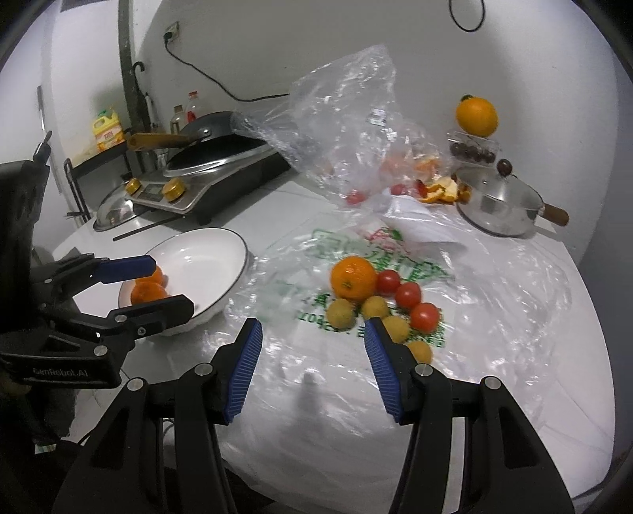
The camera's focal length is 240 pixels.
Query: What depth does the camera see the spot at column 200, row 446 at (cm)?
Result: 4.0 centimeters
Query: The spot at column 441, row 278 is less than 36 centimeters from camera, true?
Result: yes
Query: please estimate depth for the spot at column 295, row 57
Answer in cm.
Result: 51.7 centimeters
